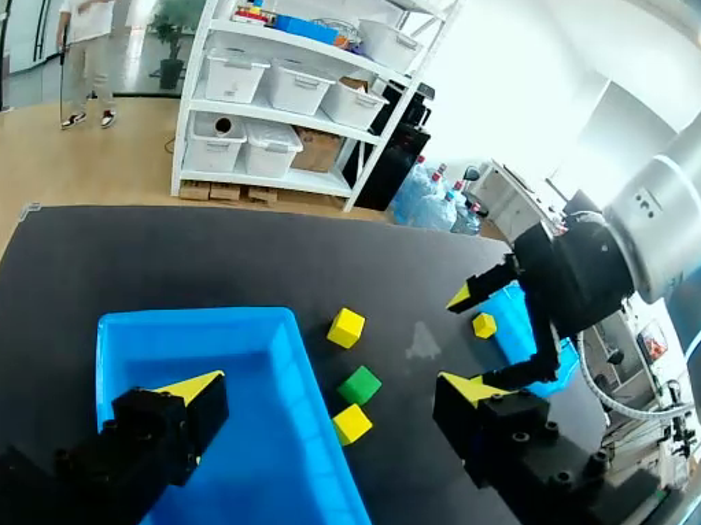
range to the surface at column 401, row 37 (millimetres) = 1124
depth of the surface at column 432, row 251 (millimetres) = 586
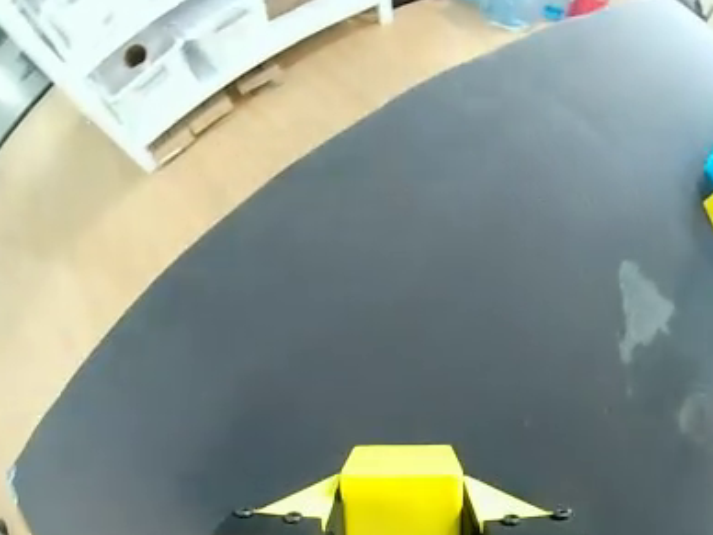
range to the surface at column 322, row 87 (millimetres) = 1313
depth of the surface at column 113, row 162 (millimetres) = 1360
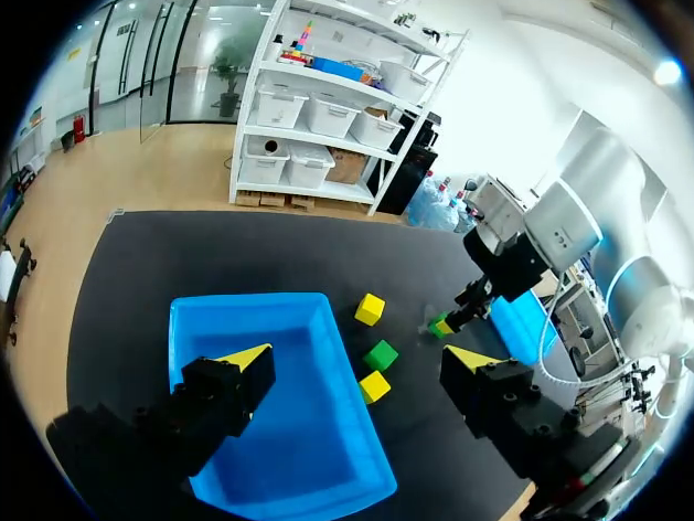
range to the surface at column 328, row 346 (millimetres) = 241
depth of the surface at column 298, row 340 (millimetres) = 277
